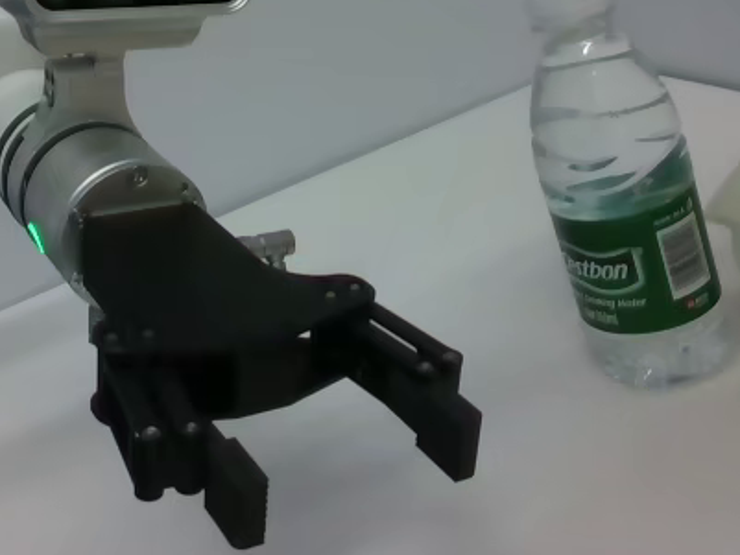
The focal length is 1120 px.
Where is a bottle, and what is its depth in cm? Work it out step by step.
Pixel: (620, 194)
Endpoints: (545, 196), (689, 156)
Span in the image = √((689 − 545)² + (196 − 156)²) = 149 px
Real span ≈ 5.7 cm
Distance from the camera = focal length × real span ÷ span in the image = 1120 × 5.7 ÷ 149 = 42.8 cm
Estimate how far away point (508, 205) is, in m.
0.713
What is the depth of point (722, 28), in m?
0.757
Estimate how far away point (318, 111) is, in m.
0.888
